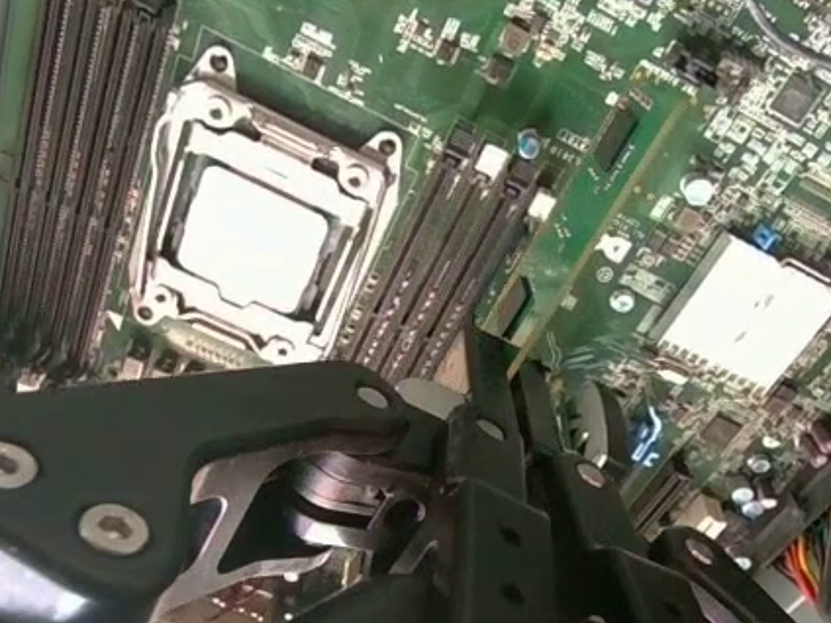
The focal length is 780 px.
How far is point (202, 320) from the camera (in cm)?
27.7
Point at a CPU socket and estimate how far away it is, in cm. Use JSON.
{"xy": [265, 218], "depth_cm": 25.2}
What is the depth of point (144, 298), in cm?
27.5
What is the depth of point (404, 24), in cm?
22.4
